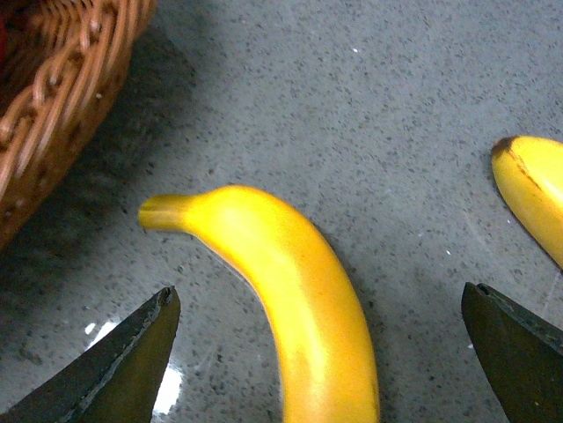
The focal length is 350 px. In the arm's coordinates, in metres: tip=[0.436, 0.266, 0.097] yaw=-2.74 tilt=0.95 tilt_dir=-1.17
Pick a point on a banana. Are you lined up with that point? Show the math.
Banana: at (281, 274)
Where the gripper would land, going straight down: (302, 310)
Gap right in the picture ≈ -0.008 m
Gap up in the picture ≈ 0.013 m
Picture right, in the arm's axes = (cos(yaw), sin(yaw)) = (cos(-2.74), sin(-2.74)) = (-0.920, -0.391)
Picture up, in the arm's axes = (-sin(yaw), cos(yaw)) = (0.391, -0.920)
Move = gap right × picture right + gap up × picture up = -0.008 × (-0.920, -0.391) + 0.013 × (0.391, -0.920) = (0.012, -0.009) m
New position = tip + move = (0.436, 0.266) + (0.012, -0.009) = (0.448, 0.257) m
Distance to move = √(0.012² + (-0.009)²) = 0.015 m
Lined up (within 0.02 m)? 0.015 < 0.02, so yes
